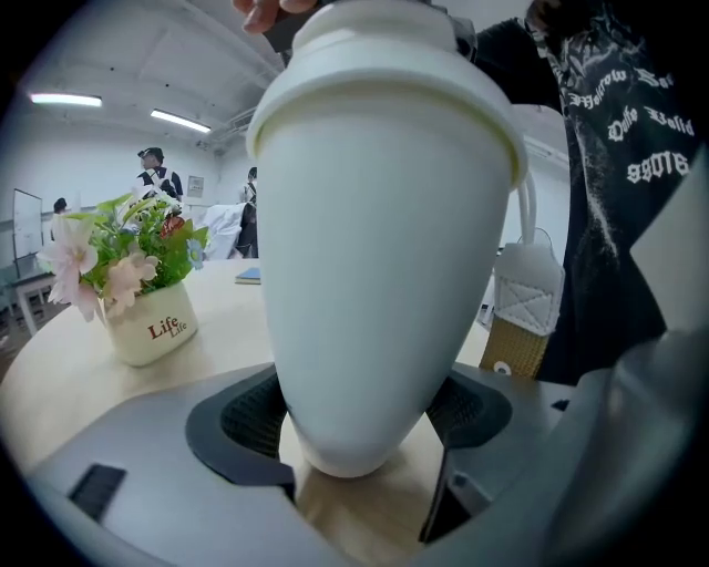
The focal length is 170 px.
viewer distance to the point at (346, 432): 3.5 in
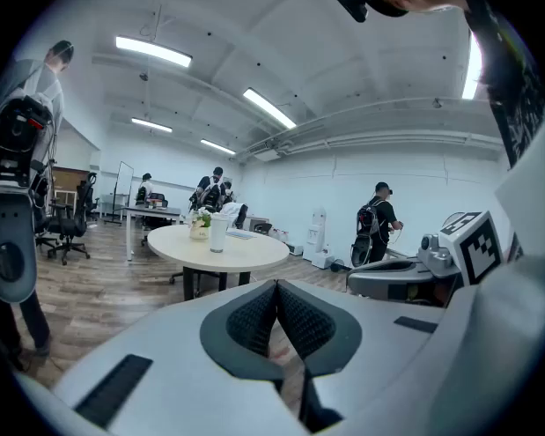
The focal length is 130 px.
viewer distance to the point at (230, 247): 31.6 in
